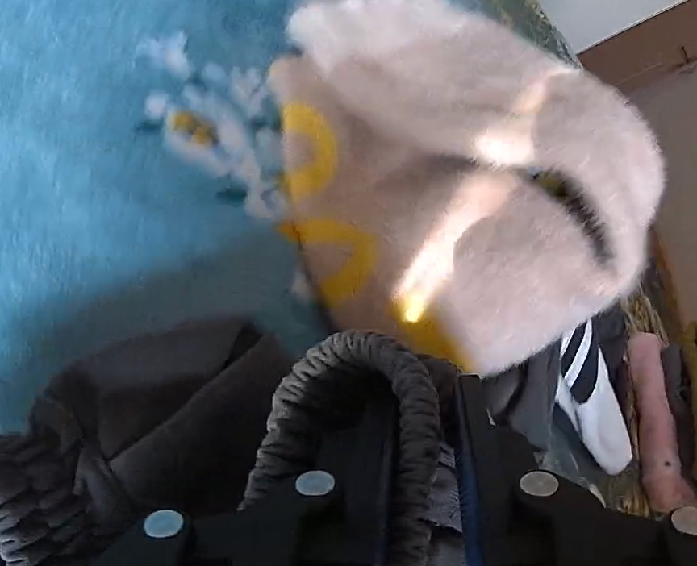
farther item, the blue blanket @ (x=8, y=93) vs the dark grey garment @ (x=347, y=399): blue blanket
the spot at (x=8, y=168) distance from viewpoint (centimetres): 16
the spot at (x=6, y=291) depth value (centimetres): 15
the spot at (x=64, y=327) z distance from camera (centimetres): 16
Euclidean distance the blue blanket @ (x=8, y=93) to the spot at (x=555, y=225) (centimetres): 25
